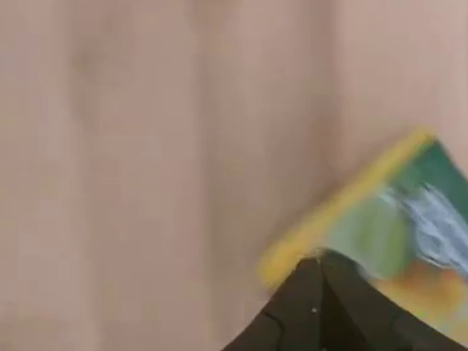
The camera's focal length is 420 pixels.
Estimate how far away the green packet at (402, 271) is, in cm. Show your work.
Actual size ~ 6.2 cm
Edge pixels: (338, 193), (453, 334)
Apparent size = sqrt((453 - 338)**2 + (334 - 193)**2) = 182 px
Distance = focal length * actual size / apparent size = 420 * 6.2 / 182 = 14.3 cm
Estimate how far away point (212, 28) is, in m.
0.138
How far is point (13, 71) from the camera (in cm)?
14.7
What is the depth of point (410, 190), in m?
0.135
